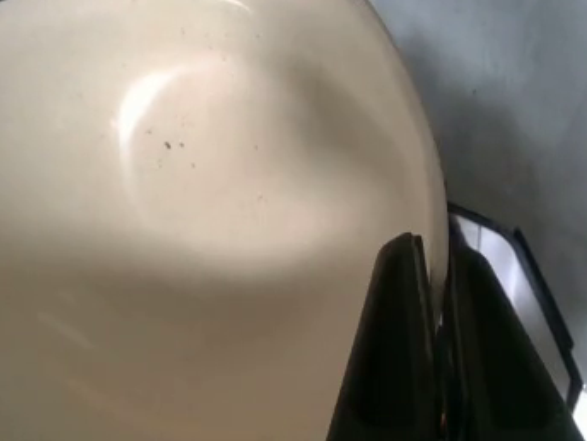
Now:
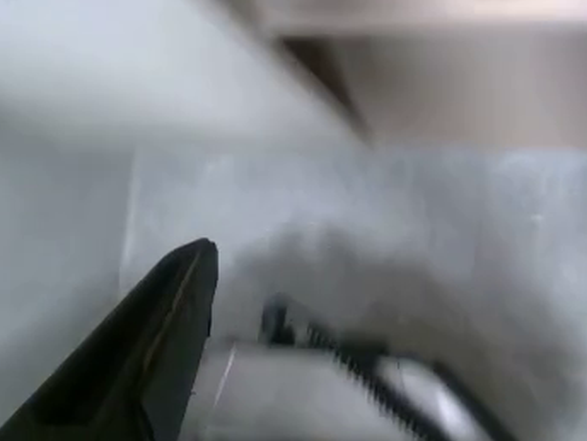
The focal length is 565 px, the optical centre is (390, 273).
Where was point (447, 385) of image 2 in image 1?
[522, 257]
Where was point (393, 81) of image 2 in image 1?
out of view
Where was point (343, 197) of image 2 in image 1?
[445, 0]
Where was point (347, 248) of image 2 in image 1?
[430, 65]
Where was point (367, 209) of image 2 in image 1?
[468, 24]
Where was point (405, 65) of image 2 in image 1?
out of view
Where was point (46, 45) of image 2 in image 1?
out of view
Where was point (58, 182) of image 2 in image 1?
out of view
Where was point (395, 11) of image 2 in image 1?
out of view
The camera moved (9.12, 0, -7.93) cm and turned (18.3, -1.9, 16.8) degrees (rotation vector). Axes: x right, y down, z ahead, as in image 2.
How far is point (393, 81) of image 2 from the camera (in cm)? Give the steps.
In image 1: out of view, so can't triangulate
Depth ~ 68.3 cm
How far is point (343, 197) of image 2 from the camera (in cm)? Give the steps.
In image 1: (445, 0)
Lens distortion: small
Without the rotation = (445, 0) rotated by (-18.3, 1.9, -16.8) degrees = (409, 190)
Disparity in x = 409 - 343 = 66 px
Pixels from centre = 409 - 390 = 19 px
Depth = (focal length * move right - pixels from centre * move ahead) / disparity = (565 * 9.12 - 19 * (-7.93)) / 66 = (5152.8 - (-150.67)) / 66 = 5303.47 / 66 = 80.4 cm
